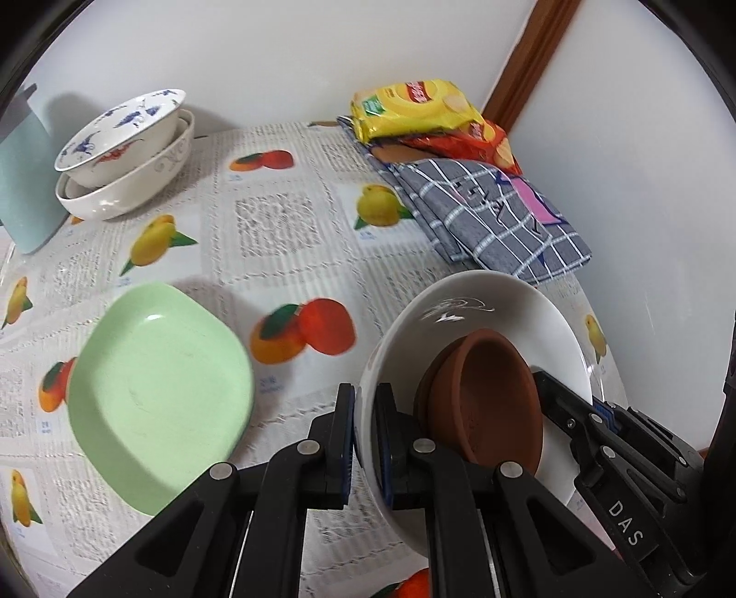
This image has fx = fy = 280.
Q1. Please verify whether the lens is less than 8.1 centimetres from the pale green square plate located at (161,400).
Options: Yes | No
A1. No

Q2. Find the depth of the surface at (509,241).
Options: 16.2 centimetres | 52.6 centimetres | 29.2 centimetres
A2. 29.2 centimetres

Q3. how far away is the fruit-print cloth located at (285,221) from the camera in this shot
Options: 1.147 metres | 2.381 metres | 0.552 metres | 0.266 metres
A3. 0.266 metres

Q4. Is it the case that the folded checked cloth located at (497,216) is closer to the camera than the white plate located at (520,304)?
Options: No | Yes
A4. No

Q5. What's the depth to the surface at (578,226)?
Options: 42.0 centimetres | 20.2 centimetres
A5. 42.0 centimetres

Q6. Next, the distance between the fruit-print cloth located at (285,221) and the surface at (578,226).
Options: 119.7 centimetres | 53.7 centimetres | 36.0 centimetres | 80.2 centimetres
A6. 53.7 centimetres

